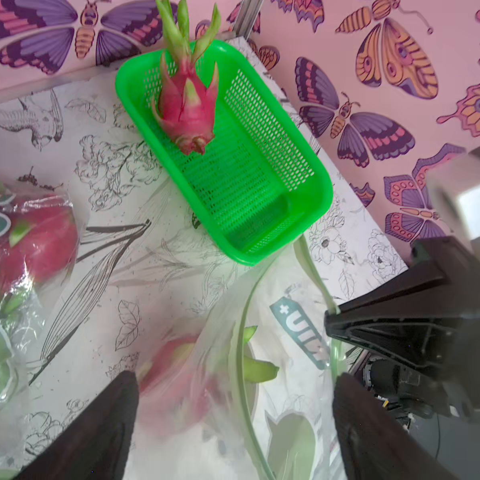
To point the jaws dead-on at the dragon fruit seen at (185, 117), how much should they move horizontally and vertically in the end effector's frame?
You'd move 3.4 in left and 2.0 in up.
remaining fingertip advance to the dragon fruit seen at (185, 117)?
16.2 in ahead.
